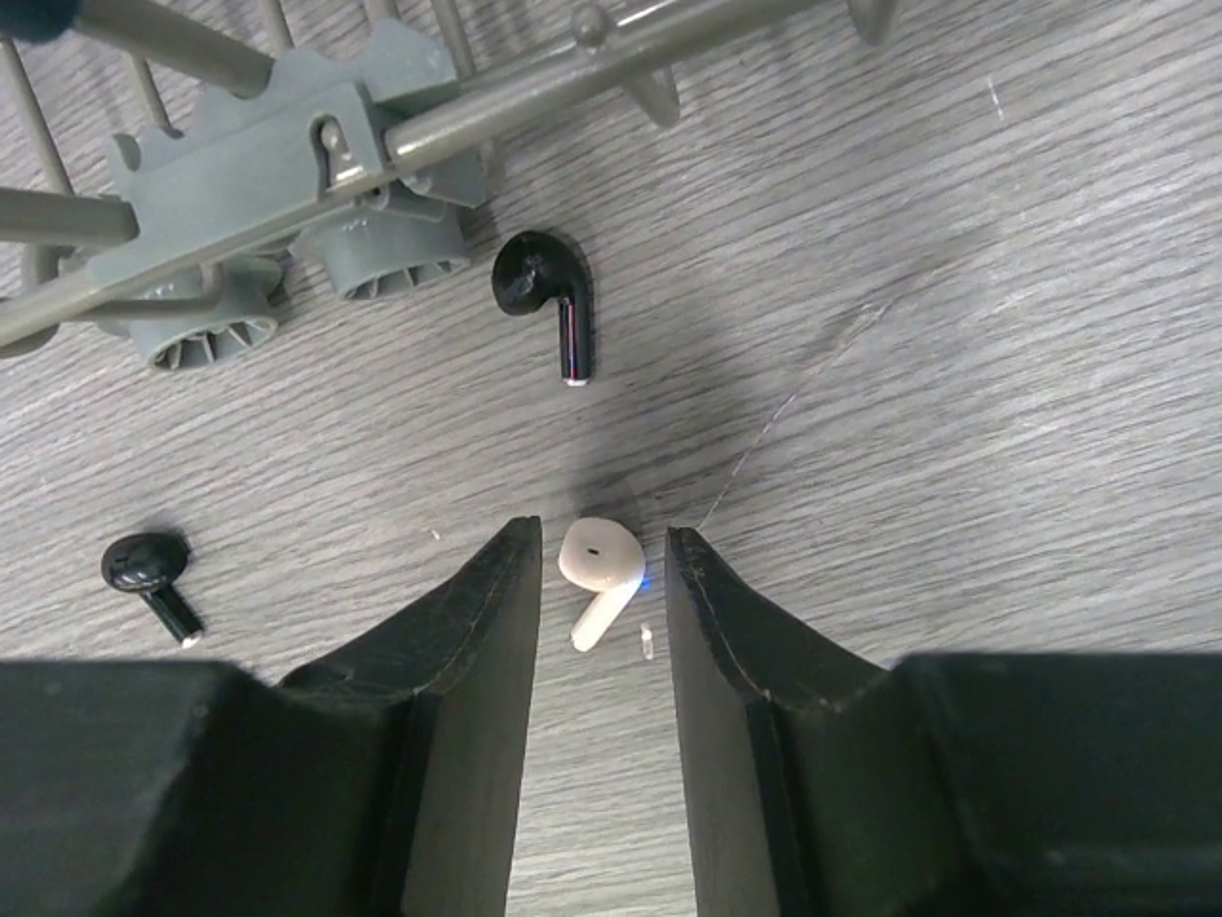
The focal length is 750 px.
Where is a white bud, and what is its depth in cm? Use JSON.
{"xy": [598, 560], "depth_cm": 15.6}
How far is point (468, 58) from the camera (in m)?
0.15
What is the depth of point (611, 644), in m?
0.17
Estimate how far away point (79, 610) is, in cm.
20.4
